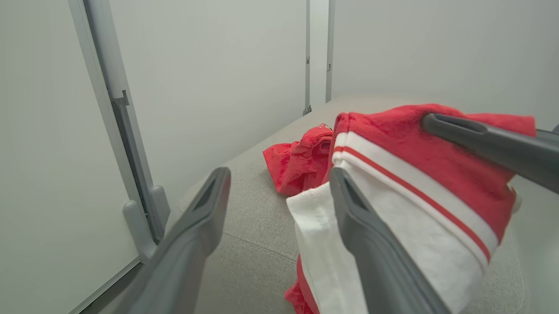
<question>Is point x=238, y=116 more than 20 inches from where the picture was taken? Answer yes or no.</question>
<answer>yes</answer>
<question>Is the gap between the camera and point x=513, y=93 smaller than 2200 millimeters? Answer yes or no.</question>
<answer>yes</answer>
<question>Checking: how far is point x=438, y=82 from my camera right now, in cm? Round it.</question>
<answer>about 107 centimeters</answer>
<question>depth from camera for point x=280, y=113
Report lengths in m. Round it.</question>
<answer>about 1.26 meters</answer>
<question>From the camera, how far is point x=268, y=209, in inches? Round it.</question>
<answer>about 16 inches</answer>
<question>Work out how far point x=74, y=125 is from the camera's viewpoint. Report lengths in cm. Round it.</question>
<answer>about 52 centimeters</answer>
